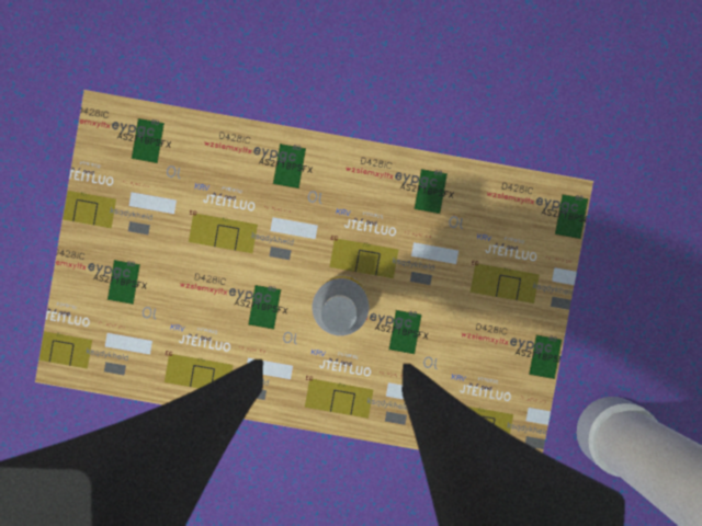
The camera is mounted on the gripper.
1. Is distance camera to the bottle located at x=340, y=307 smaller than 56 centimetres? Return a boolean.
true
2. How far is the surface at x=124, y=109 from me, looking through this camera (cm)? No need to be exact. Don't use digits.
thirty-four centimetres
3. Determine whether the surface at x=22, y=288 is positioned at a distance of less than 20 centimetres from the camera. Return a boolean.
false
